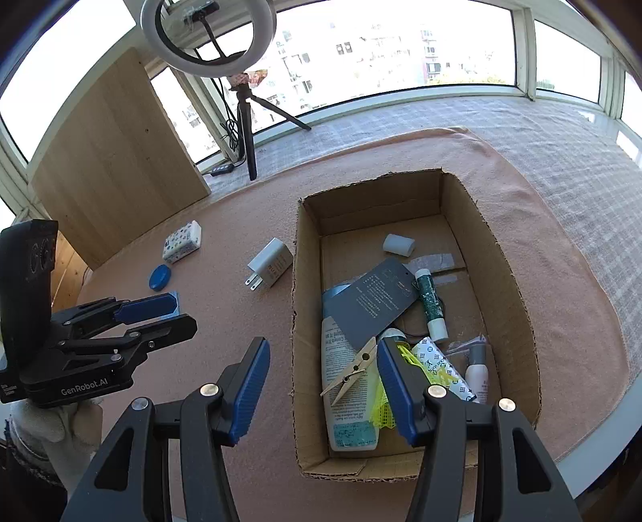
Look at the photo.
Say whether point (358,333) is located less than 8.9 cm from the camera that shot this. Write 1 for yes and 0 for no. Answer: 0
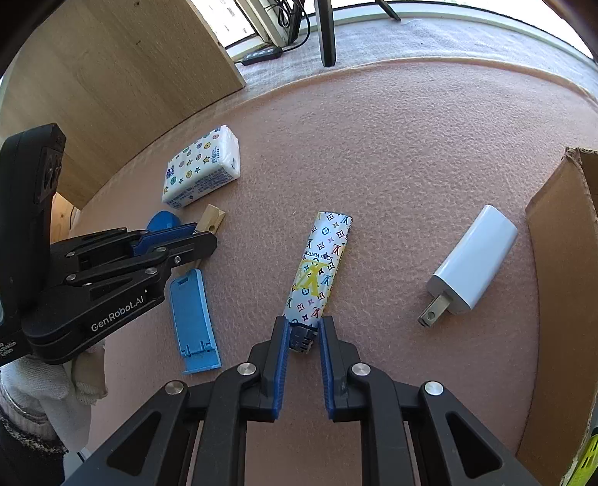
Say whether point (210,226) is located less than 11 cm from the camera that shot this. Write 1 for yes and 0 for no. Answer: 0
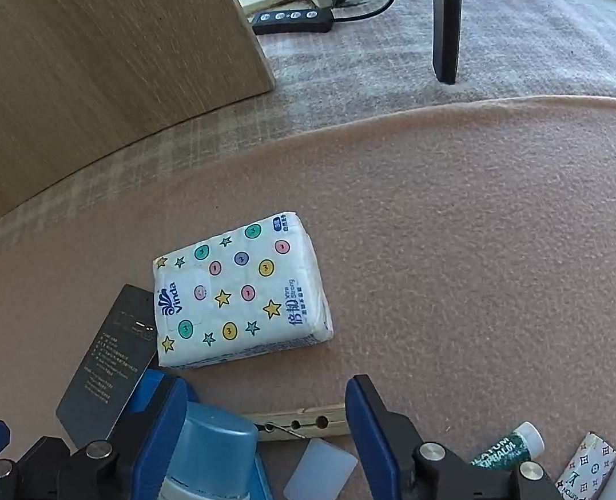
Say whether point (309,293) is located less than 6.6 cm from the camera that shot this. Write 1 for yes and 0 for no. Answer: 0
